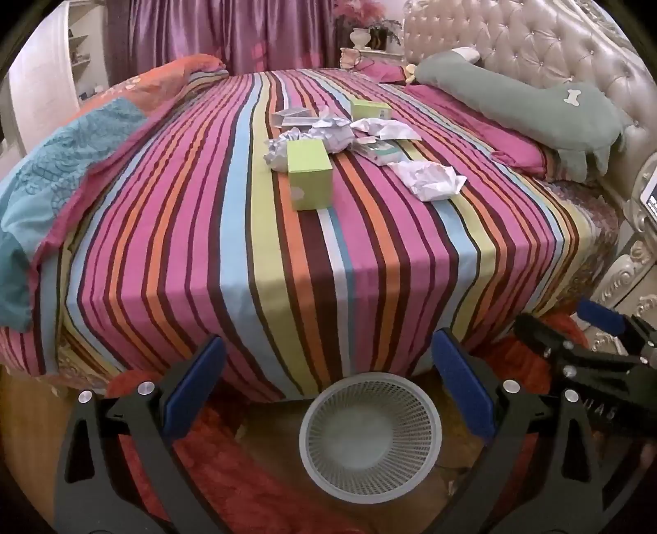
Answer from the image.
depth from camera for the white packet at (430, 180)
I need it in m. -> 0.298 m.
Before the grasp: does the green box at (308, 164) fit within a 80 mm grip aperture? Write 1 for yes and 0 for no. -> 1
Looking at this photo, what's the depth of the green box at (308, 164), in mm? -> 262 mm.
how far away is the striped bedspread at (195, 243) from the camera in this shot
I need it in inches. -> 10.4 in.
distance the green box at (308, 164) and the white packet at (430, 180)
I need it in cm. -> 15.8 cm.
